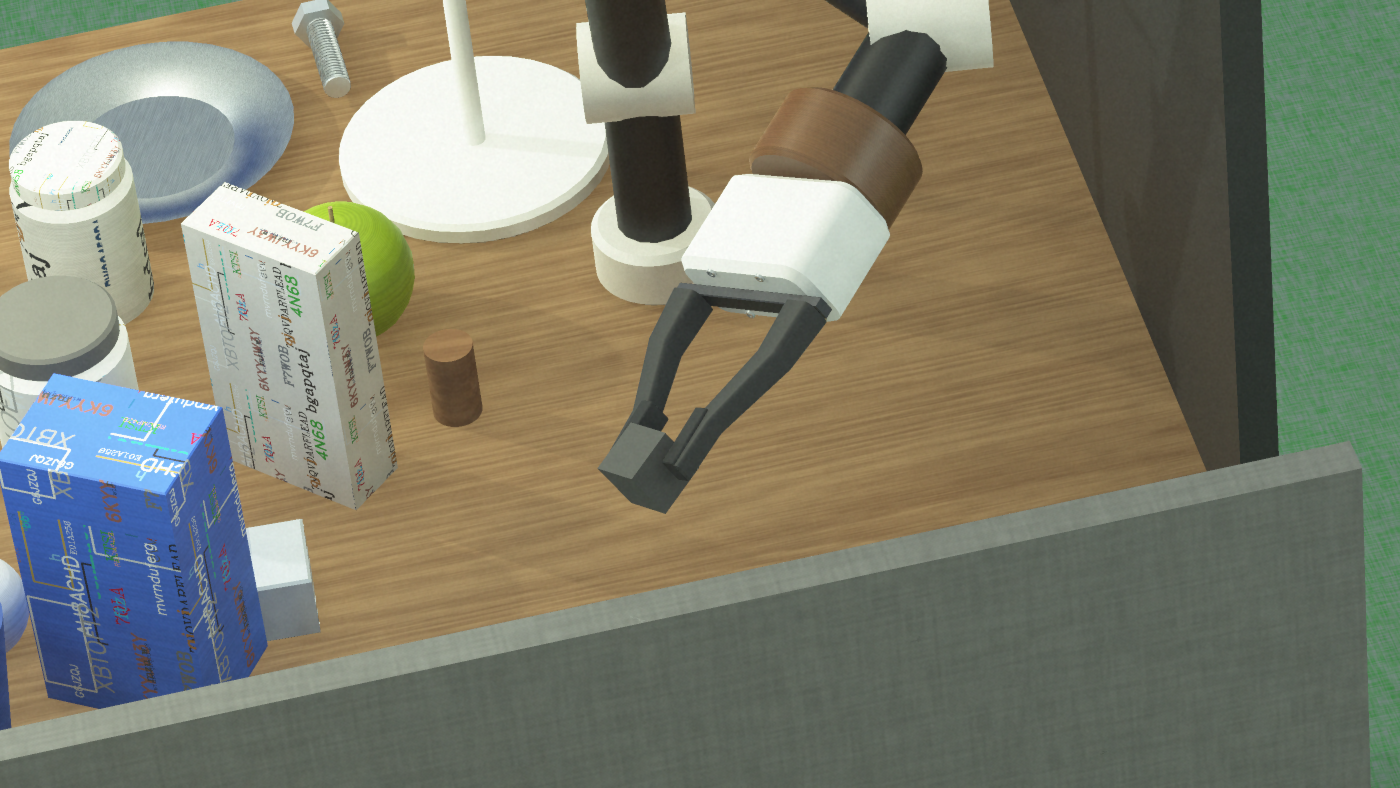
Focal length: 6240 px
The box at (130,544) from the plate at (174,118), distance?
Answer: 1.6 feet
Camera-to-spot at pixel (53,422) range?
Answer: 10.1 feet
So how far is the bolt at (323,43) from the cylinder at (452,377)?
Answer: 1.1 feet
Say the depth of the bolt at (323,43).
Answer: 11.5 feet
Tell me how far into the scene the spot at pixel (920,124) sits, measured from the camera.
Answer: 11.3 feet
